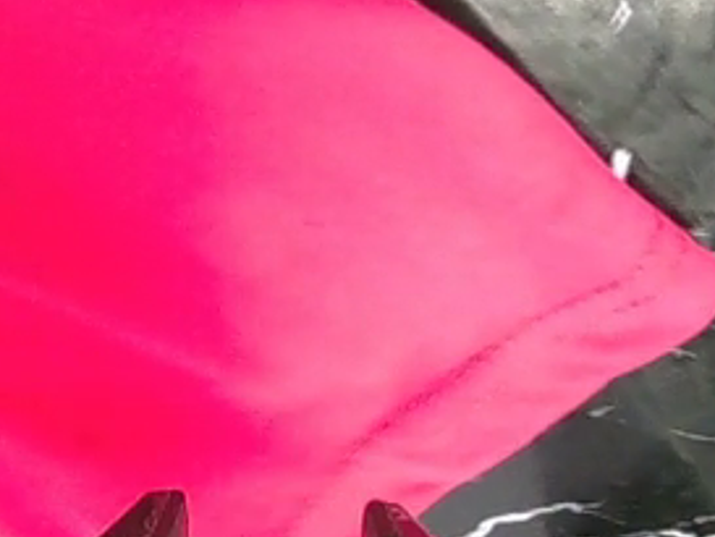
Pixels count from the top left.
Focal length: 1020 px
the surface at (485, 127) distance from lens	6.4 inches.
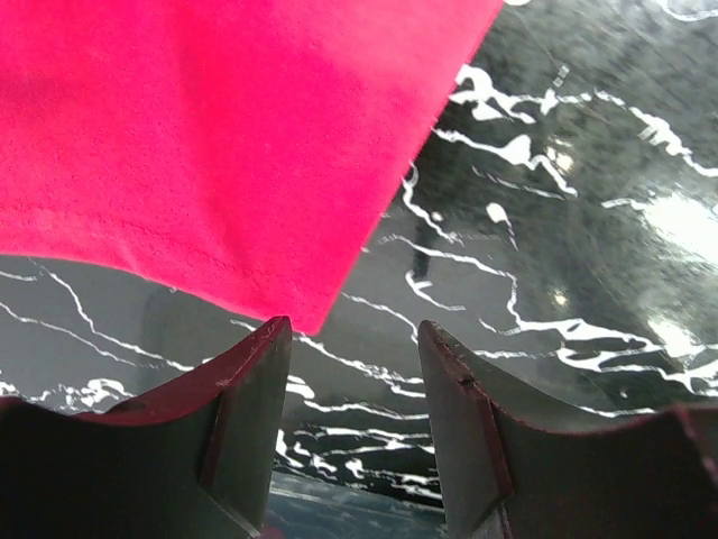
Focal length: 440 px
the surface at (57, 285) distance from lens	6.6 inches.
